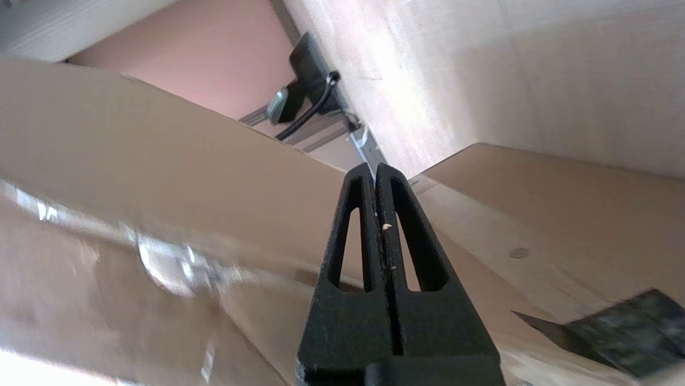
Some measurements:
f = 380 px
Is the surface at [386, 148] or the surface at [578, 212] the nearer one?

surface at [578, 212]

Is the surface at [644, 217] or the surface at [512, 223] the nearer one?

surface at [644, 217]

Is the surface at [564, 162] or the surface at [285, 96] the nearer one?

surface at [564, 162]

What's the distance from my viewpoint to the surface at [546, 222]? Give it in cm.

22.3

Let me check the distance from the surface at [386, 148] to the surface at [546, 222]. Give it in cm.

65.1

